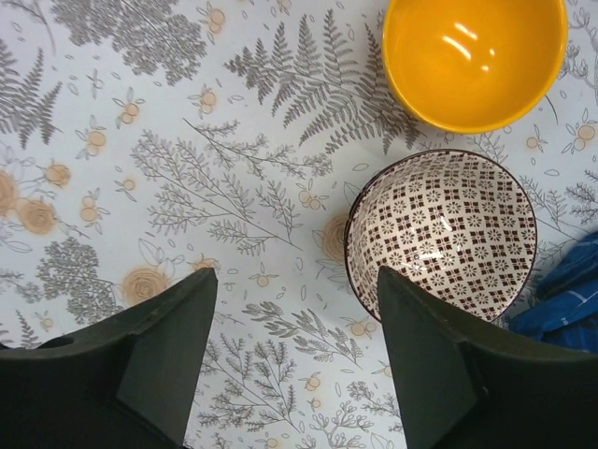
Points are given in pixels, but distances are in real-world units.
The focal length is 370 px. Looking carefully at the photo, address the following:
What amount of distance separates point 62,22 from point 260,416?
354 millimetres

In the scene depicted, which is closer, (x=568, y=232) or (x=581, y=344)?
(x=581, y=344)

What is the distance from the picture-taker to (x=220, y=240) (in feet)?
0.97

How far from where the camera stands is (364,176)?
288mm

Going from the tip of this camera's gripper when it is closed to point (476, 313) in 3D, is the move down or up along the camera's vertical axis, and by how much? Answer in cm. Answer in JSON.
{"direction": "down", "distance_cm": 3.5}

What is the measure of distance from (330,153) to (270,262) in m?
0.10

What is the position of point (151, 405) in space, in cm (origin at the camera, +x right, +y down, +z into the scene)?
(-3.6, 4.3, 8.9)

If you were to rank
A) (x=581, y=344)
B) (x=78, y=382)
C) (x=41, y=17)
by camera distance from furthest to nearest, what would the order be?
1. (x=41, y=17)
2. (x=581, y=344)
3. (x=78, y=382)

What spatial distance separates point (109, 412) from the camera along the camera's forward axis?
0.230 feet

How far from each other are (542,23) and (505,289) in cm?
16.6

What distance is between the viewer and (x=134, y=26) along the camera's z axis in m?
0.27

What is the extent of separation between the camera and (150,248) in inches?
11.74

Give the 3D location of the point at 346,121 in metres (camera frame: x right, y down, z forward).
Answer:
(0.036, -0.083, 0.282)

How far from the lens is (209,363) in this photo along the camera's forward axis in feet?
1.02

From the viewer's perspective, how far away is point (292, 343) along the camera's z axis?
309mm

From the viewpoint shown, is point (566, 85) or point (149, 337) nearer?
point (149, 337)

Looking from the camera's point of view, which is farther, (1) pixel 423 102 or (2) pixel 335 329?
(2) pixel 335 329

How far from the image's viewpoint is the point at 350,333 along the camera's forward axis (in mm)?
307

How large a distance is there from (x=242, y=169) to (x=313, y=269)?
0.321 ft

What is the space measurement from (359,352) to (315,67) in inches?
9.10

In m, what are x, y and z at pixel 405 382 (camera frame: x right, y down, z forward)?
(0.033, 0.048, 0.115)

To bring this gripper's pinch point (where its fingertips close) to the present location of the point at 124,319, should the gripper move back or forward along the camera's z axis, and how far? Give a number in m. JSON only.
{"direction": "back", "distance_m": 0.058}

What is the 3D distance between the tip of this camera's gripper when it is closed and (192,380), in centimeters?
5.4

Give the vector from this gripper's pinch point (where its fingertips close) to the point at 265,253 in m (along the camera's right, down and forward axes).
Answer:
(-0.026, 0.001, 0.149)

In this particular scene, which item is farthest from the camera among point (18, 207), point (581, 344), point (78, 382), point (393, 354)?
point (18, 207)

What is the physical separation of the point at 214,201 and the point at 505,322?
0.26 m

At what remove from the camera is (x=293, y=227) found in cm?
29.5
